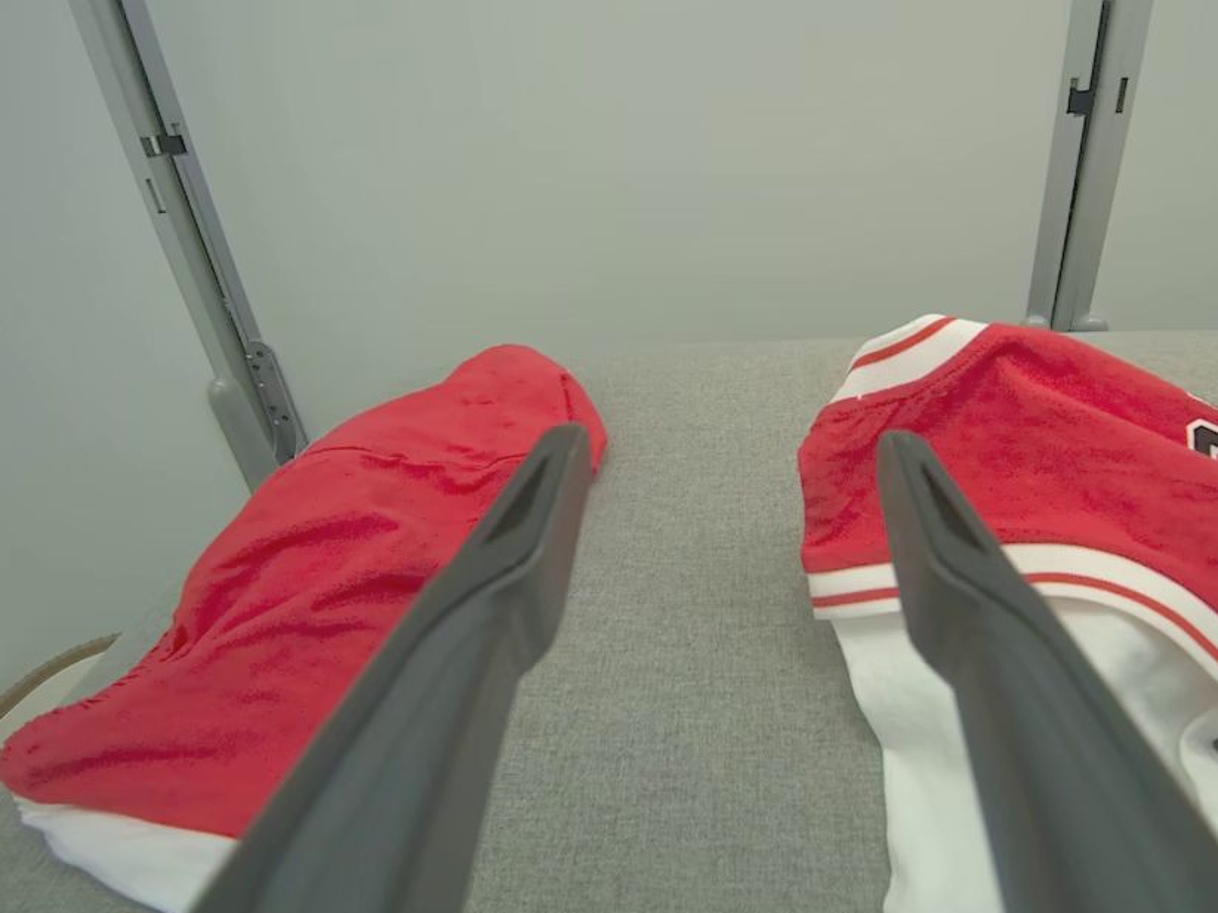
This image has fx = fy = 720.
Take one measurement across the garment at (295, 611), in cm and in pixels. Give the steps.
True span ≈ 28.1 cm
Edge pixels: (66, 860), (535, 352)
Span in the image = √((535 − 66)² + (860 − 352)²) = 691 px
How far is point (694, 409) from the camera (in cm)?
42.4
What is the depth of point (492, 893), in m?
0.21
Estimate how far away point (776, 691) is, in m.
0.25
